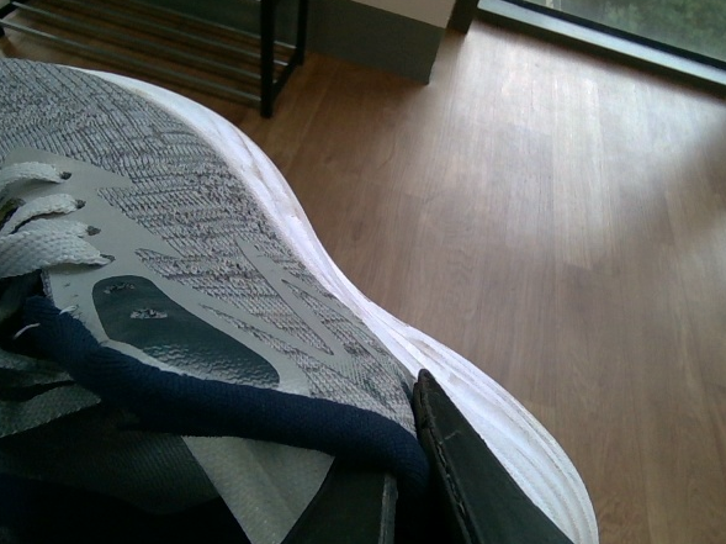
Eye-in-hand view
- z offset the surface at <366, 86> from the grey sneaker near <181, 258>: 90 centimeters.
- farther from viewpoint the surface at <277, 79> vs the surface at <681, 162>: The surface at <681, 162>.
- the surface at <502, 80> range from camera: 115 centimeters.
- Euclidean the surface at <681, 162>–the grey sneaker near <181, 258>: 127 centimeters.
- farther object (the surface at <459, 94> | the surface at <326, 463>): The surface at <459, 94>.
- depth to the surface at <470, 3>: 118 centimeters.
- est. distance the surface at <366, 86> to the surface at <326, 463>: 103 centimeters.
